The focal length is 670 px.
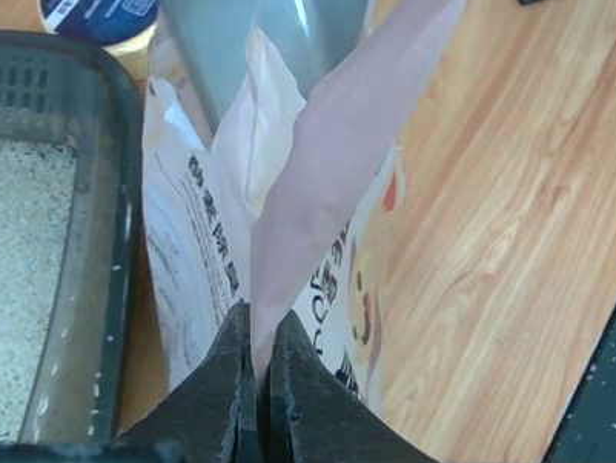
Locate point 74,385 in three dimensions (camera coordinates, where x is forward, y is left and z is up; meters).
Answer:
(0.330, 0.119, -0.078)

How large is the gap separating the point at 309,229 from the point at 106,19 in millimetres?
367

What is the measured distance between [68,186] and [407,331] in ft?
0.807

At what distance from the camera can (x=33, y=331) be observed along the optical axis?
418 mm

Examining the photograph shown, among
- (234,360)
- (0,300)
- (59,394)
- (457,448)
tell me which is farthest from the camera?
(0,300)

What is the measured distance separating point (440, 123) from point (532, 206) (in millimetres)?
80

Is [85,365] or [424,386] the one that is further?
[424,386]

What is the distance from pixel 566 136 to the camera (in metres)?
0.442

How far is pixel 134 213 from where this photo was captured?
374 millimetres

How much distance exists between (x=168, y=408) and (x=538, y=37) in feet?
1.456

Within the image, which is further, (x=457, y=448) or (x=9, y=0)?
(x=9, y=0)

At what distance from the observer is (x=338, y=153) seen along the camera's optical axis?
135 millimetres

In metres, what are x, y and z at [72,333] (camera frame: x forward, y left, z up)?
(0.331, 0.120, -0.052)

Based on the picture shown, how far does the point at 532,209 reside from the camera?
1.408ft

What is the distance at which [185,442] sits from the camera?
74mm

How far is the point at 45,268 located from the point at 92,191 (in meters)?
0.103

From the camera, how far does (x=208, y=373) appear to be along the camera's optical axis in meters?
0.100

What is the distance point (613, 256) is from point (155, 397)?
0.971ft

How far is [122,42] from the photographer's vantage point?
1.429 feet

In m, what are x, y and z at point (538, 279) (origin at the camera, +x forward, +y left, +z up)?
(0.416, -0.141, -0.029)

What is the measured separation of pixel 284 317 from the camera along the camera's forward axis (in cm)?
12.9

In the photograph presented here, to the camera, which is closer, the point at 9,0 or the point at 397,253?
the point at 397,253

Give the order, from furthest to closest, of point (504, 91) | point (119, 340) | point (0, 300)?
point (504, 91) → point (0, 300) → point (119, 340)
